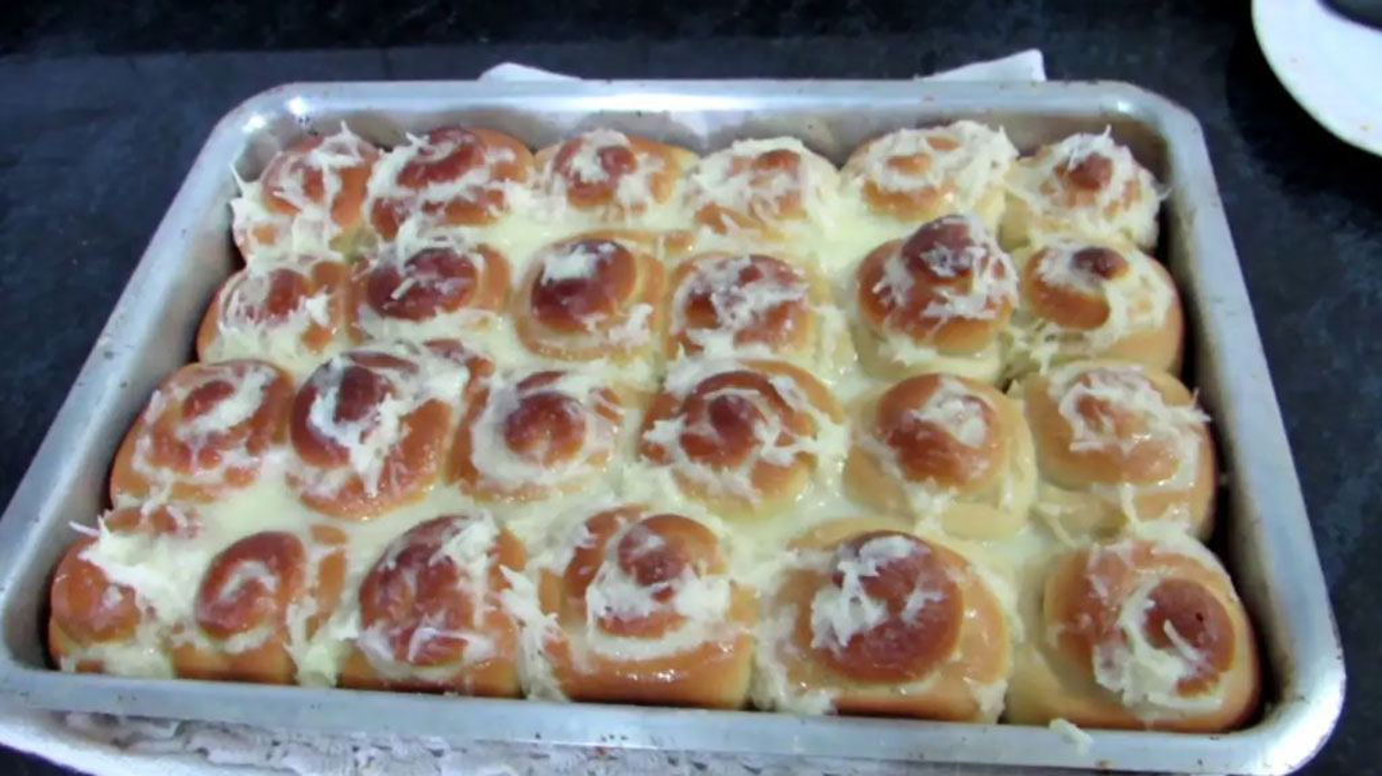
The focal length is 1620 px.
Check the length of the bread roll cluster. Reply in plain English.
Around 0.347 m long.
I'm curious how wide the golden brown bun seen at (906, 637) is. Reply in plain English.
roughly 0.070 m
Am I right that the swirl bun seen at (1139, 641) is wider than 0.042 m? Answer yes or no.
Yes
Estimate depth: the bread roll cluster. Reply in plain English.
Maybe 0.514 m.
